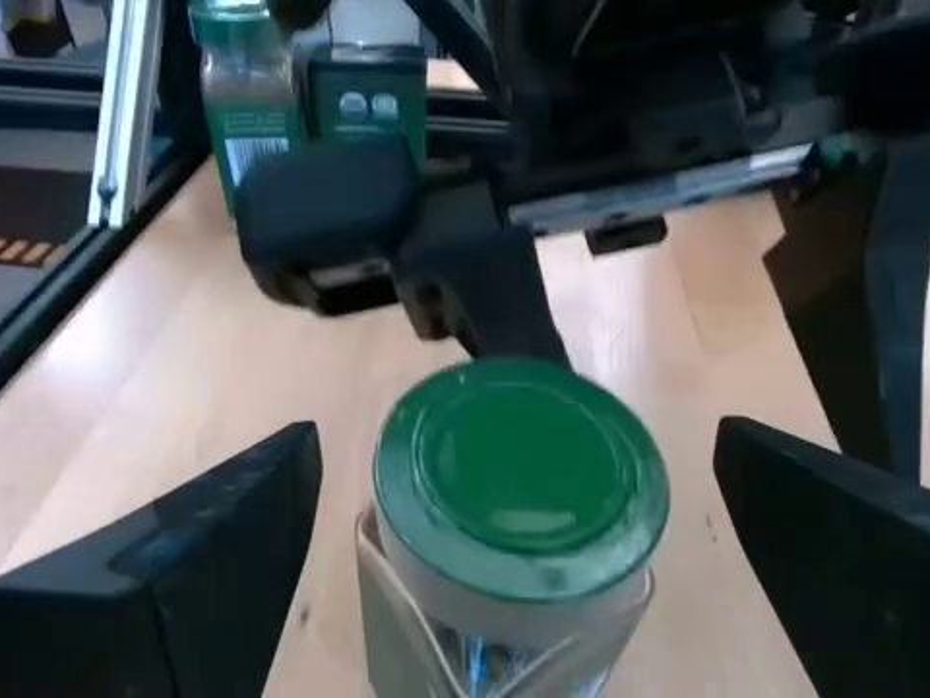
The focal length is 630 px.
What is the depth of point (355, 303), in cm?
16.5
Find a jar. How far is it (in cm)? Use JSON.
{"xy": [247, 55], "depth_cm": 28.0}
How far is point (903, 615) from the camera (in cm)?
6.8
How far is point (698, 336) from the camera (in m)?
0.280
